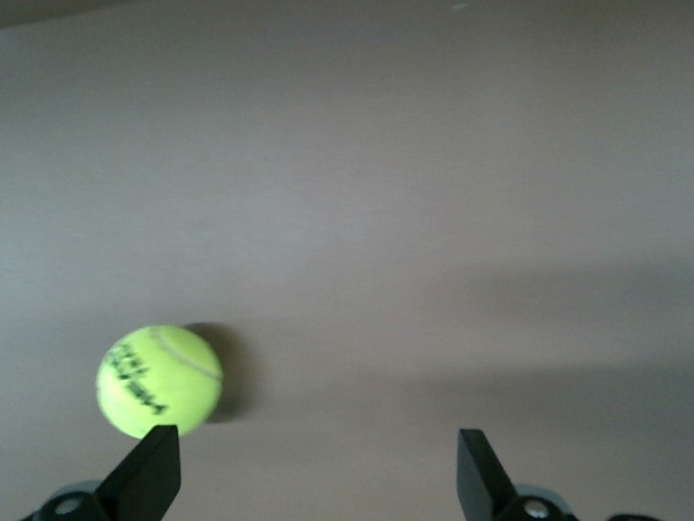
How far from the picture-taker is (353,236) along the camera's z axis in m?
0.298

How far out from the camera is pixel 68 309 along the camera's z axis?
0.340 m

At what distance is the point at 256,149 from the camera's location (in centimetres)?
30.9

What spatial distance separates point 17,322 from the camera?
349 millimetres

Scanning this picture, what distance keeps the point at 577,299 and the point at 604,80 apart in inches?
4.93

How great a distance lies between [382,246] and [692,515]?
23.5cm

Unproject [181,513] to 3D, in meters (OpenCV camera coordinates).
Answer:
(-0.115, 0.176, 0.327)

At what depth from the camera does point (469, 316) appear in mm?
286

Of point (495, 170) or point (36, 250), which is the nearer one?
point (495, 170)

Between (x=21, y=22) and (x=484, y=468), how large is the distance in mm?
412

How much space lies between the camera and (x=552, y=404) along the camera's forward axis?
0.278 m

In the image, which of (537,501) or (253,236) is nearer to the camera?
(537,501)

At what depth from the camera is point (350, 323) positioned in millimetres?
300

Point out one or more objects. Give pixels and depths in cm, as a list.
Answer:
- ball (159, 381): 27.0 cm

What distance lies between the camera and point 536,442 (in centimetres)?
28.0

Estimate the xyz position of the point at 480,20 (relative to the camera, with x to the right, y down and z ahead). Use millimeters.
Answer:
(79, -141, 278)

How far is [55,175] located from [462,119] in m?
0.282
